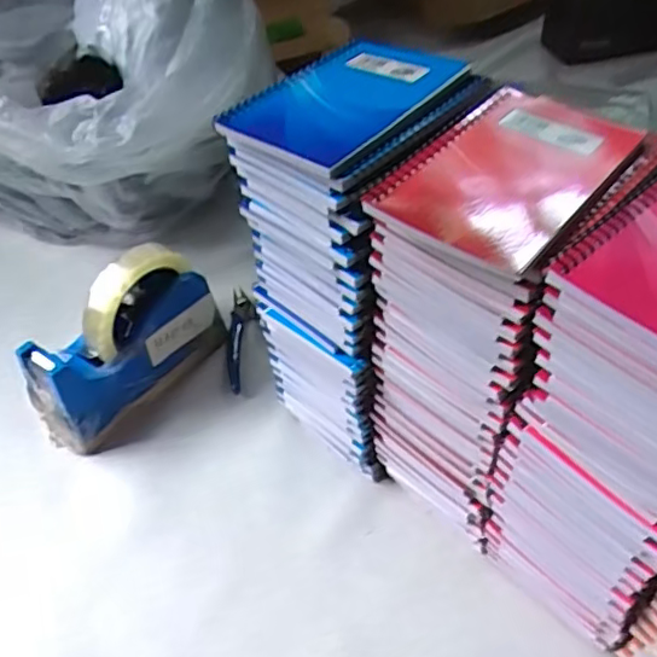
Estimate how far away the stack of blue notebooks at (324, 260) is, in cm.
46.5
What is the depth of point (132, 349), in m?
0.506
